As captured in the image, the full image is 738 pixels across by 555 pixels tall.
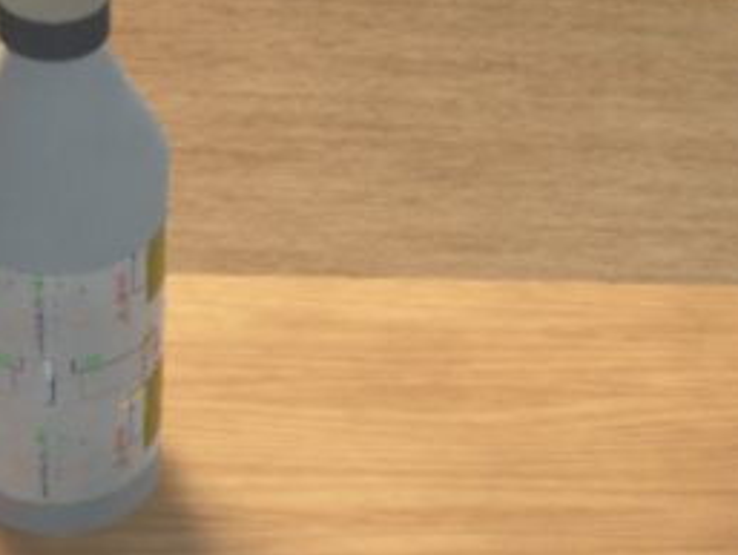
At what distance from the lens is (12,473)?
685mm

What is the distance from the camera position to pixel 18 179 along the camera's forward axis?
0.610 meters

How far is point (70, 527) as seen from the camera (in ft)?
2.298

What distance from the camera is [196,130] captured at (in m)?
1.952

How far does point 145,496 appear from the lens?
714 millimetres

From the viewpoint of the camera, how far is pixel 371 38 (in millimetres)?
2065

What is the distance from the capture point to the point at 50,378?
0.654 m

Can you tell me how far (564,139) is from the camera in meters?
1.983

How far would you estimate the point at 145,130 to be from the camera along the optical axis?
626 mm
